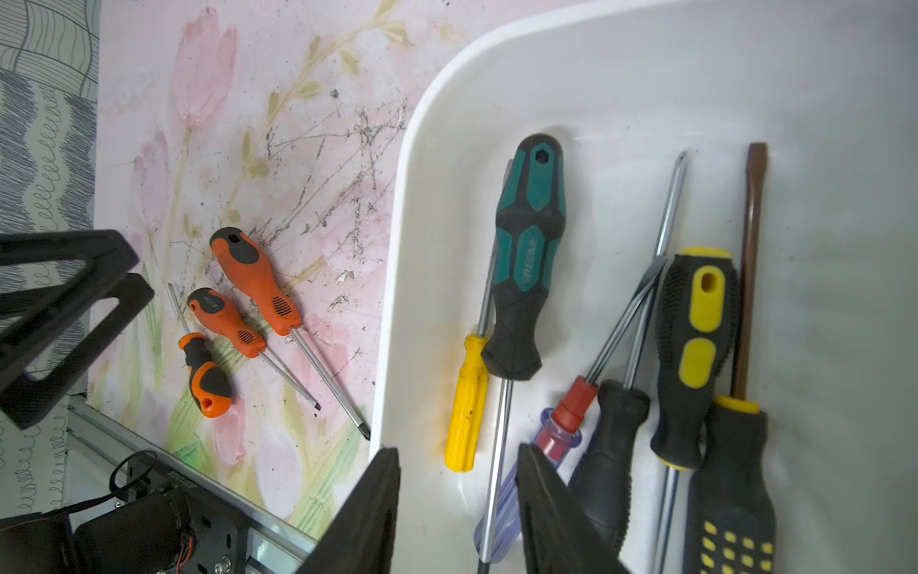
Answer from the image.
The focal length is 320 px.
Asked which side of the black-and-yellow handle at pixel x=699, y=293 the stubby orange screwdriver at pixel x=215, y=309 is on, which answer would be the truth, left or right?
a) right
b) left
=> b) left
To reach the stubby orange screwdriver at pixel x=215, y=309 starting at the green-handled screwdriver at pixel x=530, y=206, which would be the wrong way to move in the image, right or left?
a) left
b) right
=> b) right
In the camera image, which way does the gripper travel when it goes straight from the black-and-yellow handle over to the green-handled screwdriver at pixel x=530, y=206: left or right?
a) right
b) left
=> b) left
